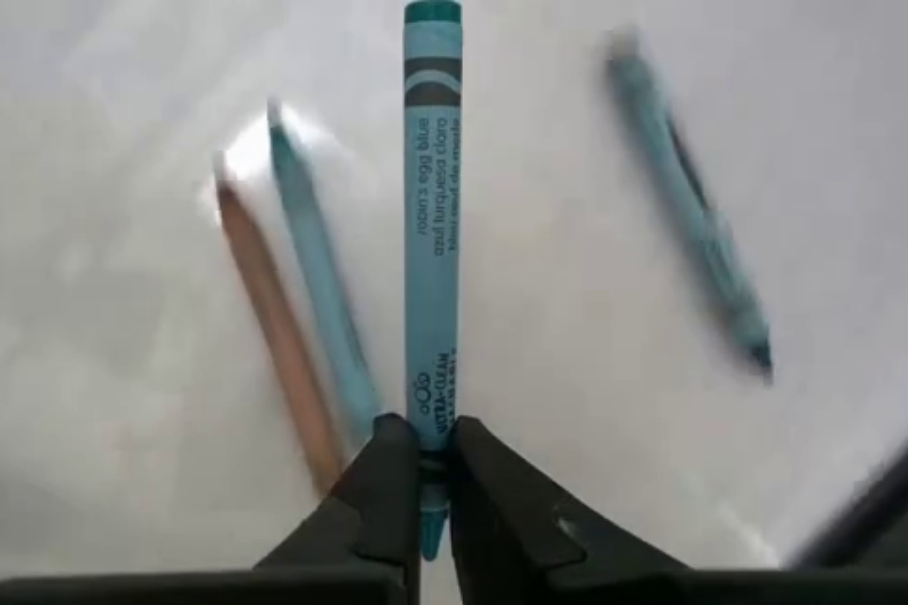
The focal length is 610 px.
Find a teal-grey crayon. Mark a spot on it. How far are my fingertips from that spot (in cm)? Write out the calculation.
Where the fingertips would meet: at (434, 450), depth ~ 11.0 cm
Teal-grey crayon: at (649, 119), depth ~ 14.1 cm
Ahead = object depth - fingertip depth = 14.1 - 11.0 = 3.1 cm
Right of the fingertips ~ 5.3 cm
Down from the fingertips ~ -7.1 cm
Total distance = sqrt(ahead**2 + right**2 + down**2) = sqrt(3.1**2 + 5.3**2 + (-7.1)**2) = 9.4 cm
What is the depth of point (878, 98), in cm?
14.3
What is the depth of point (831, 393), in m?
0.146
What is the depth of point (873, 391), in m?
0.147
